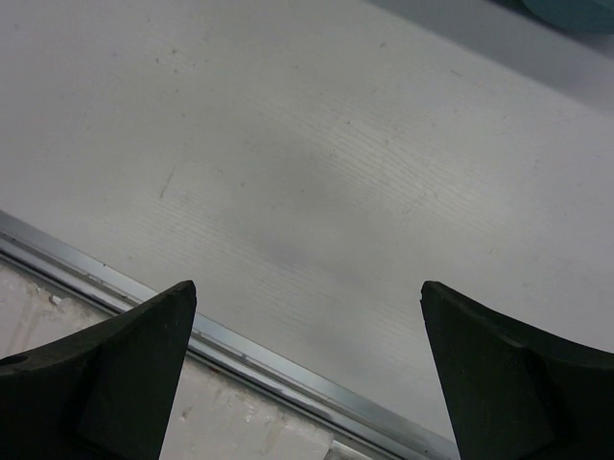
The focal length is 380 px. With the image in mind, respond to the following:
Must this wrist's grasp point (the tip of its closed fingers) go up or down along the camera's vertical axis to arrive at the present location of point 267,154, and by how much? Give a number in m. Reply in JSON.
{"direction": "up", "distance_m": 0.086}

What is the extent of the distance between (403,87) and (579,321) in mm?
238

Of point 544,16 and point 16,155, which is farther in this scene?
point 16,155

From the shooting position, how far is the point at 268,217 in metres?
0.309

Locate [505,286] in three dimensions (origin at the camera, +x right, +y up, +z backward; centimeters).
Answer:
(15.7, -4.4, -30.5)

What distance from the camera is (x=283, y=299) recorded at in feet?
1.026

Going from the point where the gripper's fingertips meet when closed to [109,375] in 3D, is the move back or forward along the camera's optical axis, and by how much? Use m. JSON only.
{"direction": "back", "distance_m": 0.062}

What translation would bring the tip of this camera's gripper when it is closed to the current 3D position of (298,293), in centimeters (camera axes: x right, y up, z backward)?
(-0.9, -2.7, -16.3)

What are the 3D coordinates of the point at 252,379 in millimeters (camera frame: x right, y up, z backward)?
(-50, -125, -319)

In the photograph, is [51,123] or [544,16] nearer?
[544,16]

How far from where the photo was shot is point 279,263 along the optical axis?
311 mm

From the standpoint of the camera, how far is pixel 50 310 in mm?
314

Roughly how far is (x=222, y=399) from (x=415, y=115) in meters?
0.281

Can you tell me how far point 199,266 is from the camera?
0.314 metres

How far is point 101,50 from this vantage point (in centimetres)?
30.5

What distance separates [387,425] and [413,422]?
0.022 metres

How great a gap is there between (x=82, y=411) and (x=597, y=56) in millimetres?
389

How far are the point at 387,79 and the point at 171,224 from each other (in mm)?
212

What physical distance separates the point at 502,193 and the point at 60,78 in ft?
1.222

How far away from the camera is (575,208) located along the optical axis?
0.300m

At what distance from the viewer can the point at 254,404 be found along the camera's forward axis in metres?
0.312

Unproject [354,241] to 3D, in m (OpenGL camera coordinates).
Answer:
(0.035, -0.007, -0.308)

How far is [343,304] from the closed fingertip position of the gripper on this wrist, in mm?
169

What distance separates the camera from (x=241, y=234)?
31.1 cm
